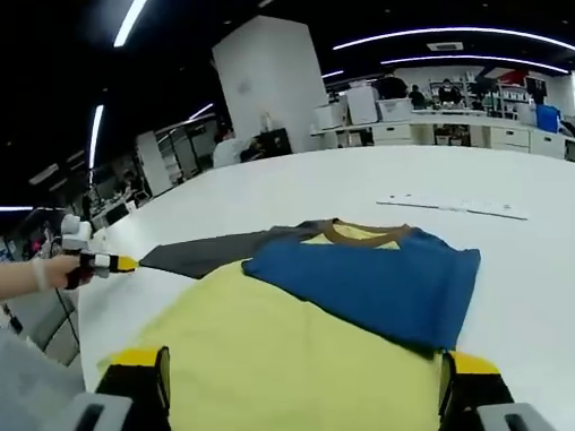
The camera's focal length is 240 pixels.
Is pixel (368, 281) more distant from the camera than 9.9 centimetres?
Yes.
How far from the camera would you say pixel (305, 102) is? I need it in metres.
It's 2.831 metres away.
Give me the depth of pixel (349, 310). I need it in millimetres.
Maybe 211 millimetres.
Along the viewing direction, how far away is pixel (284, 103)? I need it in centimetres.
Roughly 263.0 centimetres.
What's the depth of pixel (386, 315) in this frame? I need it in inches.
Maybe 7.5 inches.
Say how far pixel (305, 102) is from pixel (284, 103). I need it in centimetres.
About 34.6 centimetres, straight-line.
